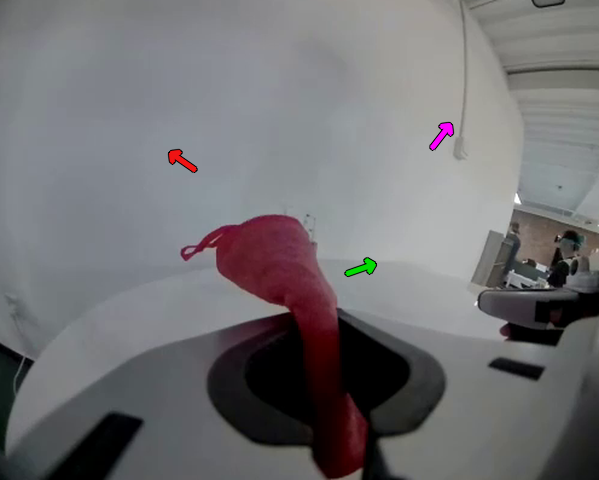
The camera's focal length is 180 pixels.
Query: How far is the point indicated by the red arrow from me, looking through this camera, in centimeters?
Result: 31.4 centimeters
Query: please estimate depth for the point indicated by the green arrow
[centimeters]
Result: 62.2 centimeters
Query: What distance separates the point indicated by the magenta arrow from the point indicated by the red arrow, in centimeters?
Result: 100.0 centimeters
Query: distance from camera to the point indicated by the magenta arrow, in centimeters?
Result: 54.6 centimeters
